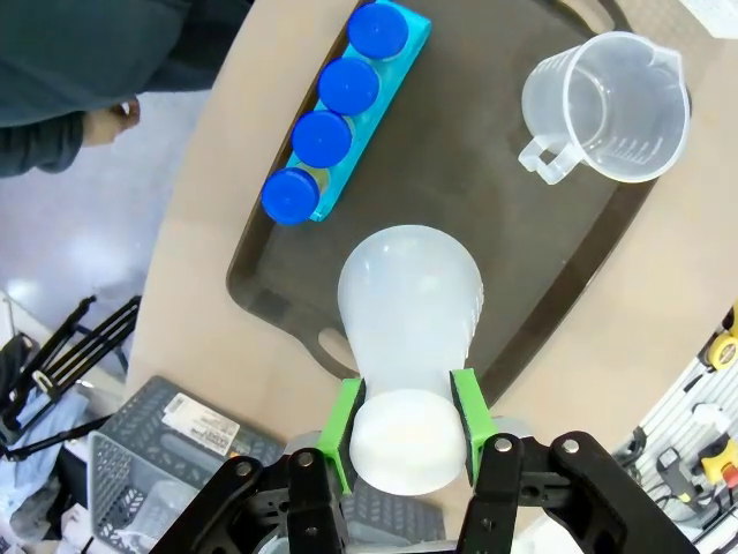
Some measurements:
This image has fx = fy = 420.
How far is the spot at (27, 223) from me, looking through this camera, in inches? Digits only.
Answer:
55.3
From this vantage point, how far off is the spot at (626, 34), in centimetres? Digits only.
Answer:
18.3
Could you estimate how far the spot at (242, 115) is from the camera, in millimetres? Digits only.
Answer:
338
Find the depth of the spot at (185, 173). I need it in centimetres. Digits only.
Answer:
36.3
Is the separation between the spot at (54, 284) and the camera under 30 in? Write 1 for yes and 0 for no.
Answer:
0
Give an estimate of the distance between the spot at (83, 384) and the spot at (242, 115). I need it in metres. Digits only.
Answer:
1.983
